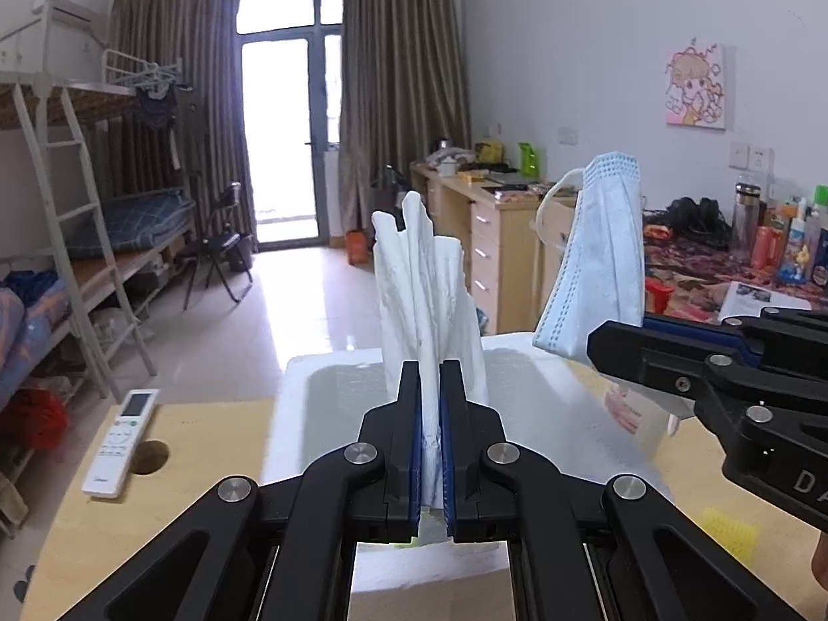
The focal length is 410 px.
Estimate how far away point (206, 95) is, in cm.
290.1
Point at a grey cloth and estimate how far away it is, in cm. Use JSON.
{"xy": [401, 64], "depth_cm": 322.3}
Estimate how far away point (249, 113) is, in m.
3.234
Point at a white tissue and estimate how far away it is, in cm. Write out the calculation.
Location: (427, 306)
Edge pixels: (382, 357), (480, 341)
Apparent span = √((480 - 382)² + (357 - 341)²) = 99 px
Actual span ≈ 3.5 cm
Distance from the camera = focal length · actual span / apparent span = 410 · 3.5 / 99 = 14.5 cm
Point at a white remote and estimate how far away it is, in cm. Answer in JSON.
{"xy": [107, 474], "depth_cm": 27.9}
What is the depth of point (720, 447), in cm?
33.0
